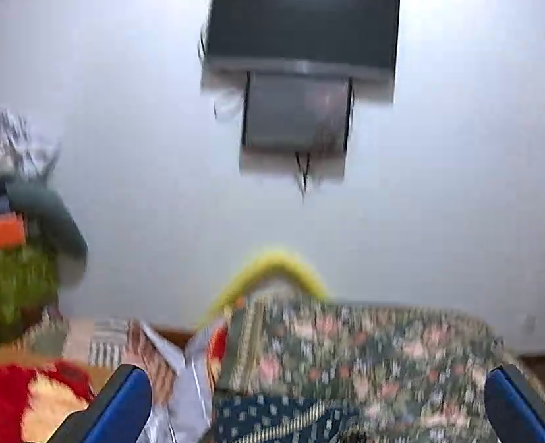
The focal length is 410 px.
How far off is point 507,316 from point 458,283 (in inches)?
14.05

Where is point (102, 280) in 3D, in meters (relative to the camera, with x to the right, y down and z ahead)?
(-0.778, 0.253, 1.717)

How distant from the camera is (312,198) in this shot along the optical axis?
162.2 cm

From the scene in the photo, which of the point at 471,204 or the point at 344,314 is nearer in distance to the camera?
the point at 344,314

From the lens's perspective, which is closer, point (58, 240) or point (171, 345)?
point (171, 345)

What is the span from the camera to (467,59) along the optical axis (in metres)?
1.481

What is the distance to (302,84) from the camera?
57.50 inches

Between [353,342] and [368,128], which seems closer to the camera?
[353,342]

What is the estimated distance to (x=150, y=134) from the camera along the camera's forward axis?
62.88 inches

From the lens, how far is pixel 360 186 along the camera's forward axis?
1605 millimetres

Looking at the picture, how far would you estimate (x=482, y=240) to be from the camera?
1.627 m

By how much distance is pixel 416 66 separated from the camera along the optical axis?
1.499m

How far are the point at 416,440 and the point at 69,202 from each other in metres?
1.650

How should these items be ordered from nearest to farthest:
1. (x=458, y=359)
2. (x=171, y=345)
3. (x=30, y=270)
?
(x=458, y=359) < (x=171, y=345) < (x=30, y=270)

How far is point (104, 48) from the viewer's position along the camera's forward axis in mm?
1534

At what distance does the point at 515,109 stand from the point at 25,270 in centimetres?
215.6

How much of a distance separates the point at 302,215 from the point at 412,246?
0.489m

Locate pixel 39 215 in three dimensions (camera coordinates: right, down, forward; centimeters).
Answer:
(-92.5, -4.1, 141.3)

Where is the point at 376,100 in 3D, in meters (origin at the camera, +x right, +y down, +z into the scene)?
(0.406, -0.490, 1.535)

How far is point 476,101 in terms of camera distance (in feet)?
4.966

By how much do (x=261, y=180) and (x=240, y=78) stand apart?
42.2 cm

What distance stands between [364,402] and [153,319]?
1252 millimetres

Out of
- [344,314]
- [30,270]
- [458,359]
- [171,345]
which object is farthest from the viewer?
[30,270]
